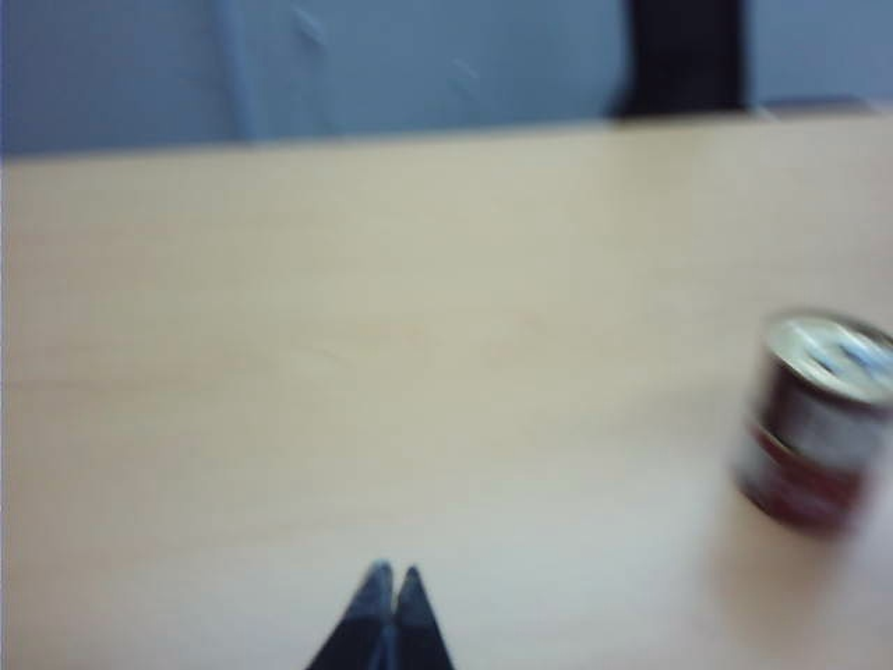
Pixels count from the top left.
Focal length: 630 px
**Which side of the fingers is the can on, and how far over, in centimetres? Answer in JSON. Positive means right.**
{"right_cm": 14.8}

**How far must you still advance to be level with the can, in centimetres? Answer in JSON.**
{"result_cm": 13.8}

